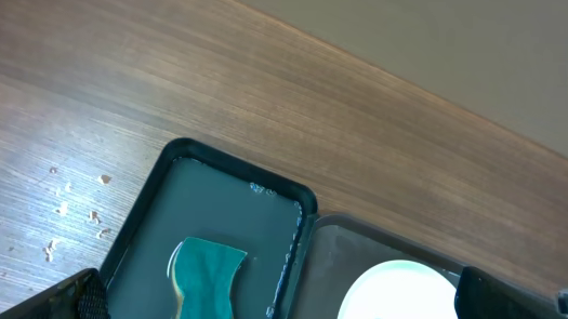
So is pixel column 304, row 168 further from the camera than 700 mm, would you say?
no

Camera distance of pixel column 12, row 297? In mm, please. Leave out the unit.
329

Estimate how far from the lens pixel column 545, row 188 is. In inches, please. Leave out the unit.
22.3

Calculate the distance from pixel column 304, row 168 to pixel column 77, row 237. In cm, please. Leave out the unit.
27.4

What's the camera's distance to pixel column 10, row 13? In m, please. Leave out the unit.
0.447

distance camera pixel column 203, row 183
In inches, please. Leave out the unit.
16.5

